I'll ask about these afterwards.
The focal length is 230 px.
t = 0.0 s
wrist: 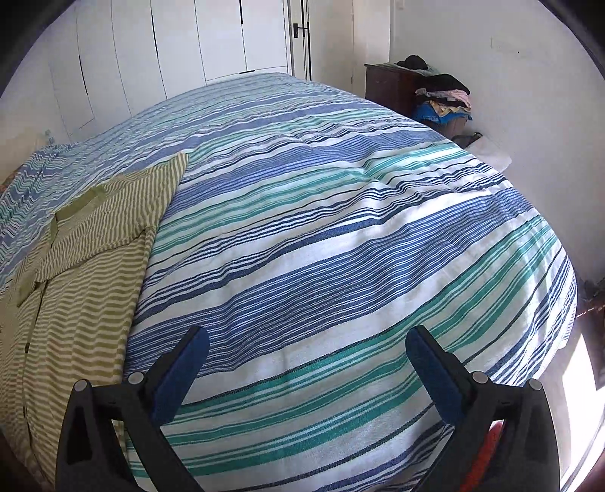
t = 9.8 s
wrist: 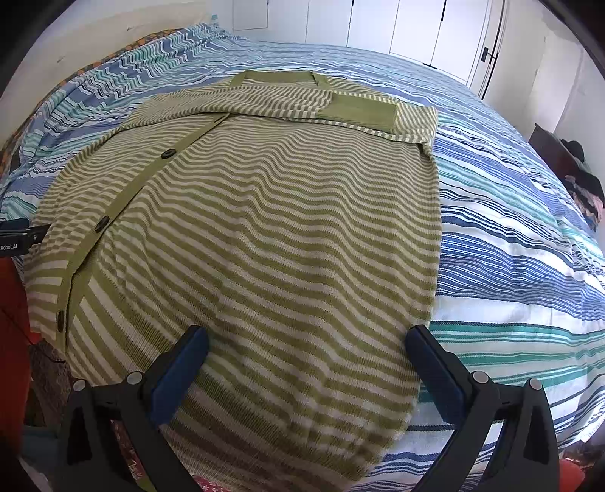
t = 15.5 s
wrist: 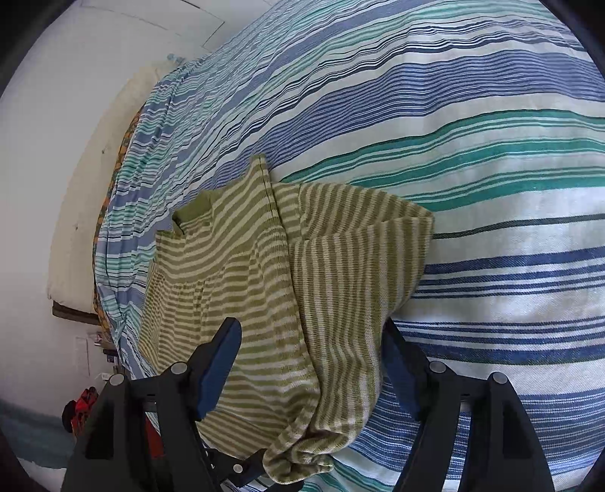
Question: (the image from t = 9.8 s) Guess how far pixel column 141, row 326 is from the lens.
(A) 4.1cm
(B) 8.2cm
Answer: B

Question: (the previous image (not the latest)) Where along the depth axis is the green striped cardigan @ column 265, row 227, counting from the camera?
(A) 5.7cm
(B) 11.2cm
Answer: B

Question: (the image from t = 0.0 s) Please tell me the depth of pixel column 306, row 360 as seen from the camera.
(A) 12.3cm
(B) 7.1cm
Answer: A

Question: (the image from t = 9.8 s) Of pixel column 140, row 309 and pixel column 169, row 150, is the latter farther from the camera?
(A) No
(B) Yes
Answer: B

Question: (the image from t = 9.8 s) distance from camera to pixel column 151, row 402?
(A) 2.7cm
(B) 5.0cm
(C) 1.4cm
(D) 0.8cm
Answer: B

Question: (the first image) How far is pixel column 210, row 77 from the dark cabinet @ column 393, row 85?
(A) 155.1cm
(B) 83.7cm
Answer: A

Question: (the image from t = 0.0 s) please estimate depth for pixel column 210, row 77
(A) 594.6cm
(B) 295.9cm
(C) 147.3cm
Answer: C

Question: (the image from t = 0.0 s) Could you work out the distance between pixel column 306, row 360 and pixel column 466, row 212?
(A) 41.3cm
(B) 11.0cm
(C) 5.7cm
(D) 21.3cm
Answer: D

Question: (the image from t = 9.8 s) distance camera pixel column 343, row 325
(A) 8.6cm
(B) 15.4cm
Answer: A

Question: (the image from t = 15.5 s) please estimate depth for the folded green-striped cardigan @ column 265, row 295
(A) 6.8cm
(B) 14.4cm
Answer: B

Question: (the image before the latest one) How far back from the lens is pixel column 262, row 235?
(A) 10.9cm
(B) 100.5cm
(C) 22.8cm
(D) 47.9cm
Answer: A

